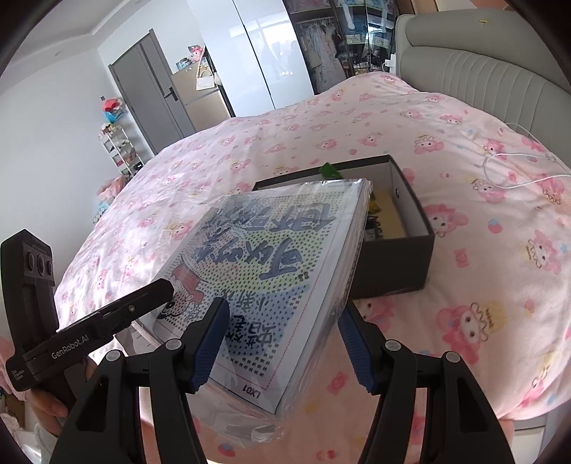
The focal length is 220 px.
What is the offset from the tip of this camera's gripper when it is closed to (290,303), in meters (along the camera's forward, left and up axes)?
(-0.016, -0.003, 0.005)

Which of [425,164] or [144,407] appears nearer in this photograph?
[144,407]

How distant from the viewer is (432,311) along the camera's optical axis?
0.788 feet

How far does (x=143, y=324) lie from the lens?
0.450ft

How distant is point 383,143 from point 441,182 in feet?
0.839

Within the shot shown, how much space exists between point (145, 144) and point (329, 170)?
10.641 ft

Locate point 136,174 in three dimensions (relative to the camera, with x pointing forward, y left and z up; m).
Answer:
(1.263, 1.040, 0.500)

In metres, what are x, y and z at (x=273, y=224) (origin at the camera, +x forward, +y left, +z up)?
(0.161, 0.006, 0.014)

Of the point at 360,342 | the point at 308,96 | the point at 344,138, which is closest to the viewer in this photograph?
the point at 360,342

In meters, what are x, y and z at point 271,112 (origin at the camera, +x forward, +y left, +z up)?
(1.132, 0.063, 0.780)

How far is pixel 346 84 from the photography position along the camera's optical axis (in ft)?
2.981

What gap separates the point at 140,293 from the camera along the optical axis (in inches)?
5.27

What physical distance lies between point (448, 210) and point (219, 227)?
367mm

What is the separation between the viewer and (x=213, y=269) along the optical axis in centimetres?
15.5

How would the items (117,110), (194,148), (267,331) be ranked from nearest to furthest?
(267,331)
(194,148)
(117,110)

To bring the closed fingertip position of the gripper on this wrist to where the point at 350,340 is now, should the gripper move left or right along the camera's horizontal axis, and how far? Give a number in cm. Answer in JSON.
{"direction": "right", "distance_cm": 3.1}

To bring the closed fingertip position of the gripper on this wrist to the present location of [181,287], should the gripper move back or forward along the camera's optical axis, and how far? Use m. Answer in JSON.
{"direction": "forward", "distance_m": 0.026}

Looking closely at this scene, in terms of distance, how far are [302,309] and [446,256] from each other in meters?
0.281

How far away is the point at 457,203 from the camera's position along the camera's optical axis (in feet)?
0.977

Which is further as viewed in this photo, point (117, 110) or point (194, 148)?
point (117, 110)

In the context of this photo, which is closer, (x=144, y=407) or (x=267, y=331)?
(x=267, y=331)

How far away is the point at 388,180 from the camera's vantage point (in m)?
0.412

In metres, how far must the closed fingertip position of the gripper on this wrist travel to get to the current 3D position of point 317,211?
0.068

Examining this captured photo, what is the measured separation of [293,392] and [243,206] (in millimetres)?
155

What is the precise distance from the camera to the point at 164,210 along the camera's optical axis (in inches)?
28.00

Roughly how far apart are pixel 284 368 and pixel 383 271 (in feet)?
0.739

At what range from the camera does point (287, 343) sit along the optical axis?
0.100 meters
